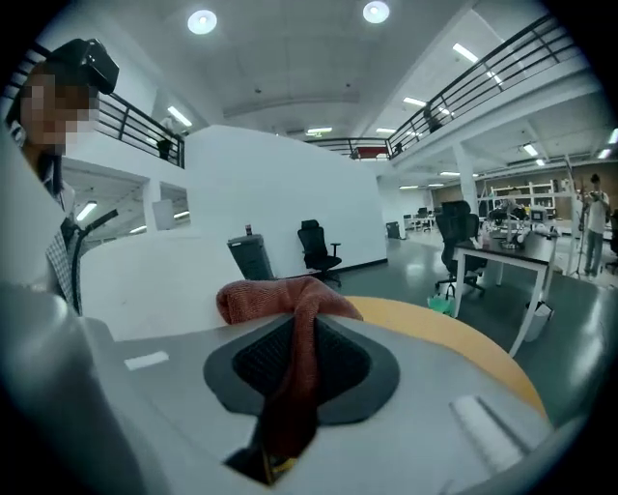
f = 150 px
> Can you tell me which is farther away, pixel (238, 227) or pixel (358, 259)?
Pixel (358, 259).
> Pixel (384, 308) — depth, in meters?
0.47 meters.
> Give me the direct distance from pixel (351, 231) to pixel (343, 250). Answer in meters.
0.38 meters.
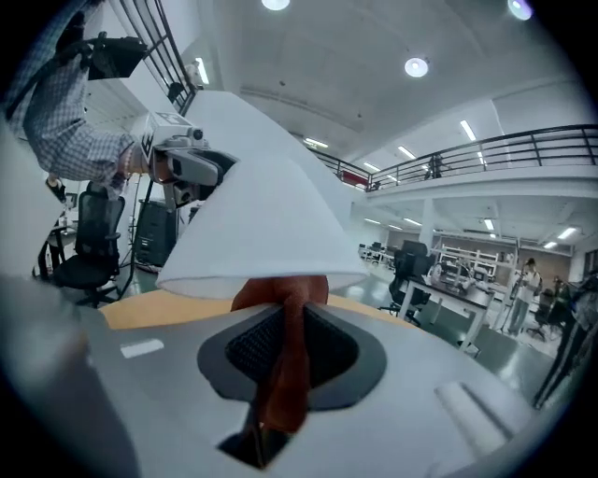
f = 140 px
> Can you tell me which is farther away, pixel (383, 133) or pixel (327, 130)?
Pixel (327, 130).
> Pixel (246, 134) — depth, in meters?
2.10 meters.
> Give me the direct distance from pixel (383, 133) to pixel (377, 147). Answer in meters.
0.61 meters.
